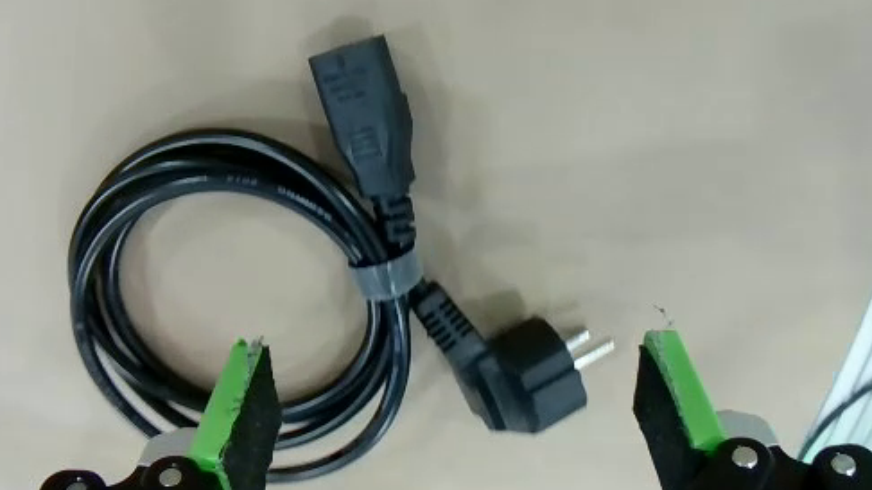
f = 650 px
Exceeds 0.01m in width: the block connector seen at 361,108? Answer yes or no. yes
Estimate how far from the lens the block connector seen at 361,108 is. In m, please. approximately 0.180m
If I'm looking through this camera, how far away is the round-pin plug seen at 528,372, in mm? approximately 201mm
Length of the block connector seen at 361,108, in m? approximately 0.060m
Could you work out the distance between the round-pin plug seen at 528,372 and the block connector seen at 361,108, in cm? approximately 9.8cm
